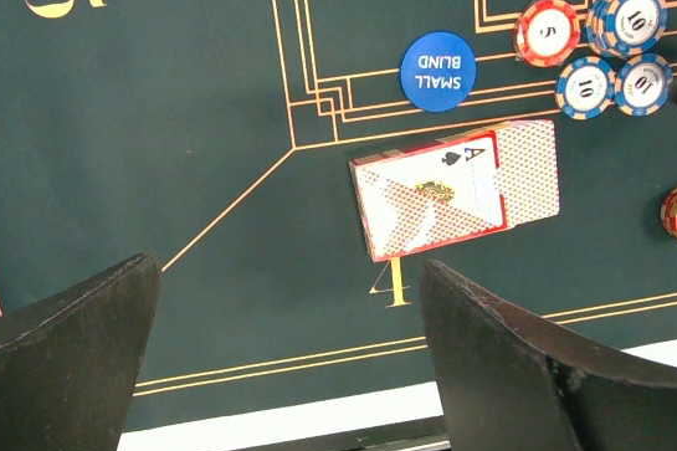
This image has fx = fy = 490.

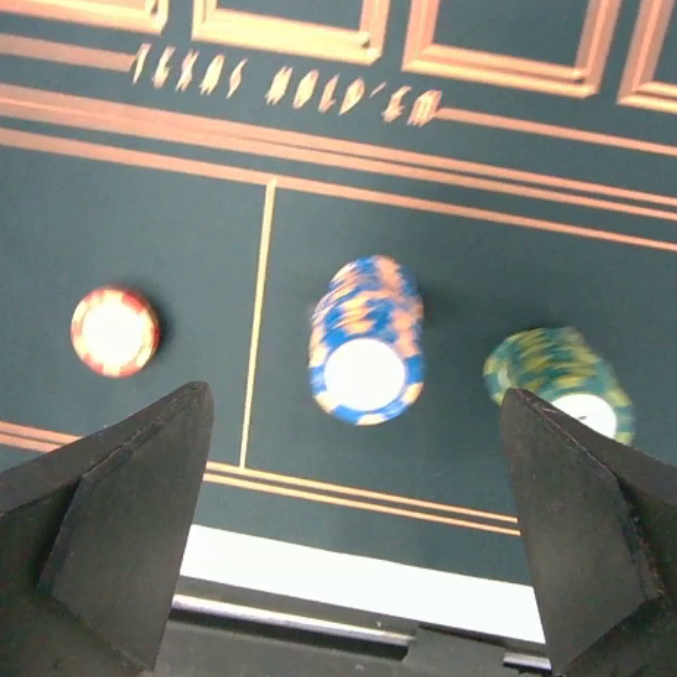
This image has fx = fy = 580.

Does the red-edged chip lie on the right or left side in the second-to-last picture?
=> right
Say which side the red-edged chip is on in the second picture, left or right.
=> left
